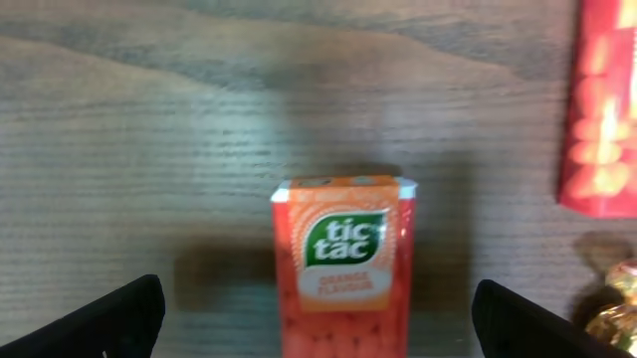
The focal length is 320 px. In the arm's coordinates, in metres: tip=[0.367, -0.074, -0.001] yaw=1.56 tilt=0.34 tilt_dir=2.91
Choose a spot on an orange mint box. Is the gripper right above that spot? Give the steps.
Orange mint box: at (343, 260)
Where the gripper would land: (312, 299)
Gap right in the picture ~ 0.008 m
Gap up in the picture ~ 0.015 m
Picture right, in the arm's axes = (cos(yaw), sin(yaw)) = (cos(1.56), sin(1.56)) = (0.011, 1.000)
Picture up, in the arm's axes = (-sin(yaw), cos(yaw)) = (-1.000, 0.011)
Move = gap right * picture right + gap up * picture up = 0.008 * (0.011, 1.000) + 0.015 * (-1.000, 0.011) = (-0.015, 0.008) m
Goal = tip + move = (0.367, -0.074) + (-0.015, 0.008) = (0.352, -0.066) m
Length of the move = sqrt((-0.015)**2 + 0.008**2) = 0.017 m
Lined up (within 0.02 m)? 0.017 < 0.02, so yes
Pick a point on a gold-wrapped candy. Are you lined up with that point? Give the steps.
Gold-wrapped candy: at (617, 308)
Where the gripper would land: (312, 299)
Gap right in the picture ~ 0.092 m
Gap up in the picture ~ -0.003 m
Picture right, in the arm's axes = (cos(yaw), sin(yaw)) = (cos(1.56), sin(1.56)) = (0.011, 1.000)
Picture up, in the arm's axes = (-sin(yaw), cos(yaw)) = (-1.000, 0.011)
Move = gap right * picture right + gap up * picture up = 0.092 * (0.011, 1.000) + (-0.003) * (-1.000, 0.011) = (0.004, 0.092) m
Goal = tip + move = (0.367, -0.074) + (0.004, 0.092) = (0.371, 0.018) m
Length of the move = sqrt(0.004**2 + 0.092**2) = 0.092 m
Lined up (within 0.02 m)? 0.092 >= 0.02, so no
